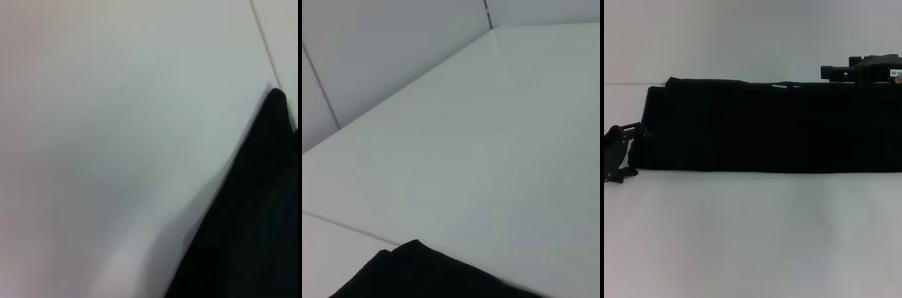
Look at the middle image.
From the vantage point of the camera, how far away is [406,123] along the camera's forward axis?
82.8 cm

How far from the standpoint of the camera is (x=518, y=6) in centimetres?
103.9

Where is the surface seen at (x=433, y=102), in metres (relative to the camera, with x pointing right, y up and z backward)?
(-0.028, 0.074, -0.874)

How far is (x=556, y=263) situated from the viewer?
1.540 ft

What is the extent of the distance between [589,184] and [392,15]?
52.2cm

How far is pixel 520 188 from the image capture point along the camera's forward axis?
58.5cm

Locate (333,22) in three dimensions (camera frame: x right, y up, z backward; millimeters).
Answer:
(-182, 197, -868)

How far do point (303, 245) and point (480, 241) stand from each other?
0.693 ft

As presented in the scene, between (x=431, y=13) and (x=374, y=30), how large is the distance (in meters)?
0.13

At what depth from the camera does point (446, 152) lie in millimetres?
710

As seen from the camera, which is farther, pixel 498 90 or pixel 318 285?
pixel 498 90

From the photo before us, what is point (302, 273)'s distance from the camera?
574 mm

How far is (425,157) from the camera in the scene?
71.5 cm

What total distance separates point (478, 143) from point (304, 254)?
24.7 cm

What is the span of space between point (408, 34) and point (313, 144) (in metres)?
0.25

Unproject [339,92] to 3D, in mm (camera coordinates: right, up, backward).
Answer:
(-178, 91, -900)

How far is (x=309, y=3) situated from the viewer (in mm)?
836

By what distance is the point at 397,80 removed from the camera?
97.6cm

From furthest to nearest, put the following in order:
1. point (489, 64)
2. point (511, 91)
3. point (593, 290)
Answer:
point (489, 64) → point (511, 91) → point (593, 290)

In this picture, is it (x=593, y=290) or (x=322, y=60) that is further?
(x=322, y=60)

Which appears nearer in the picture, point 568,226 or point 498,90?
point 568,226

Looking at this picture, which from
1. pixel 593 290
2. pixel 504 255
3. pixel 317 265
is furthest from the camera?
pixel 317 265

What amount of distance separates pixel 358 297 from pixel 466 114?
1.173 ft
